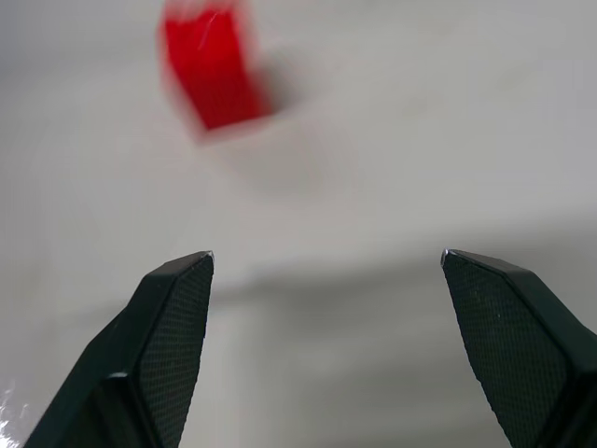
Input: From where this photo was taken, how far away is pixel [526, 430]? In m, please.
Output: 0.066
Input: Which of pixel [310, 258] and pixel [502, 425] is the camera farther from?
Output: pixel [310, 258]
Input: Which is nearer to us in this shot, pixel [481, 270] or pixel [245, 95]?
Output: pixel [481, 270]
Input: checking depth order, pixel [303, 116] or pixel [342, 268] nearer the camera?
Output: pixel [342, 268]
Input: distance from pixel [245, 95] to pixel [310, 258]? In m, please.
Output: 0.065
